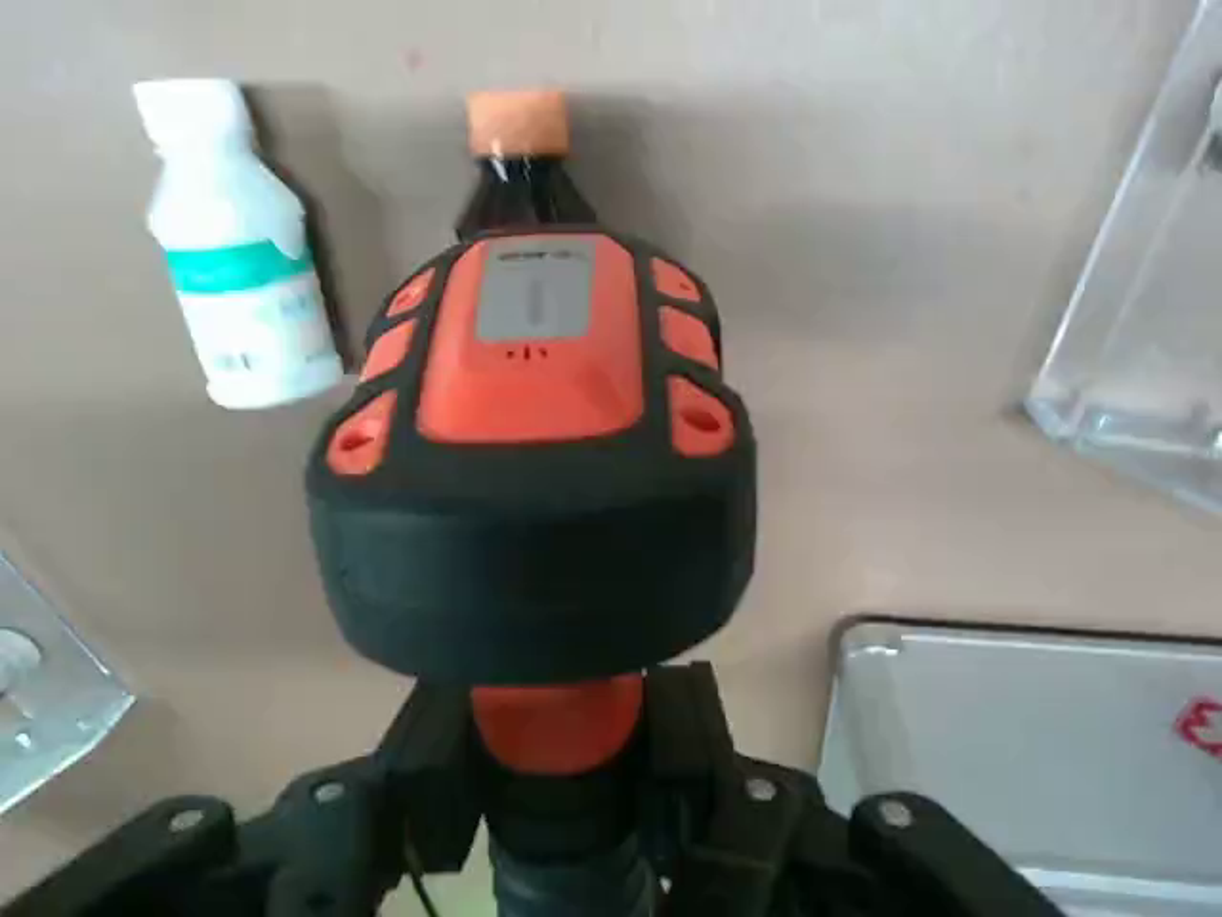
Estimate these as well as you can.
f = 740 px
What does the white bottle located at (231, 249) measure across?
4.2 centimeters
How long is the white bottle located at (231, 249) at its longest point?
9.8 centimeters
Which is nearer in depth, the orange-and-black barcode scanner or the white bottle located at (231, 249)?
the orange-and-black barcode scanner
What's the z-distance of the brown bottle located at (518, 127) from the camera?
20.4 centimeters
